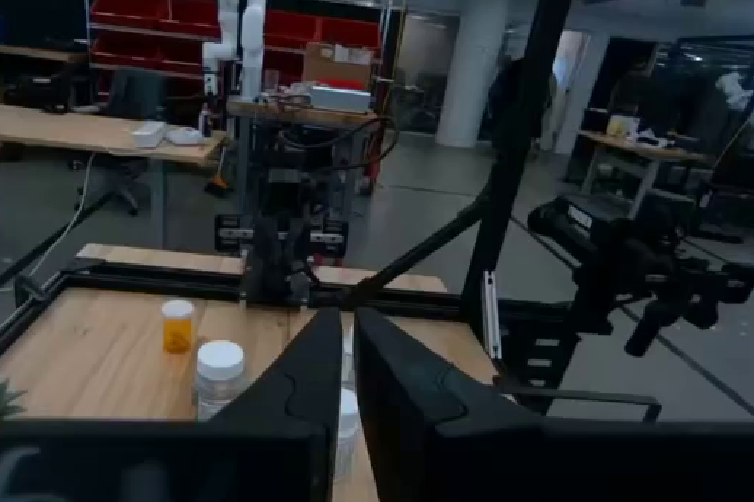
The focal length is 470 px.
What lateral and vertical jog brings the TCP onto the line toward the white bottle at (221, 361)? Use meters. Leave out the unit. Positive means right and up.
(-0.105, -0.222)
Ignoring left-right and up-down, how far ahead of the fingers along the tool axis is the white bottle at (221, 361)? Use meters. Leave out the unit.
0.330
